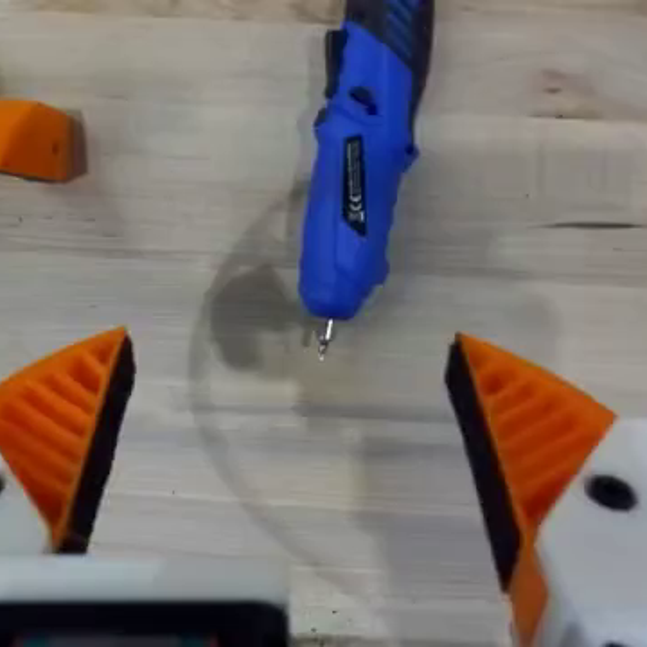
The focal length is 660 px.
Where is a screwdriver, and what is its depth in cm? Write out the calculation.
Pixel: (378, 51)
Edge pixels: (313, 171), (400, 182)
Size in the image = sqrt((400 - 313)^2 + (182 - 171)^2) = 88 px
True size: about 4.6 cm
Depth = focal length * true size / size in the image = 660 * 4.6 / 88 = 34.5 cm
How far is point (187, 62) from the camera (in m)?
0.372
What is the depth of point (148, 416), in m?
0.399
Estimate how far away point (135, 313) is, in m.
0.391
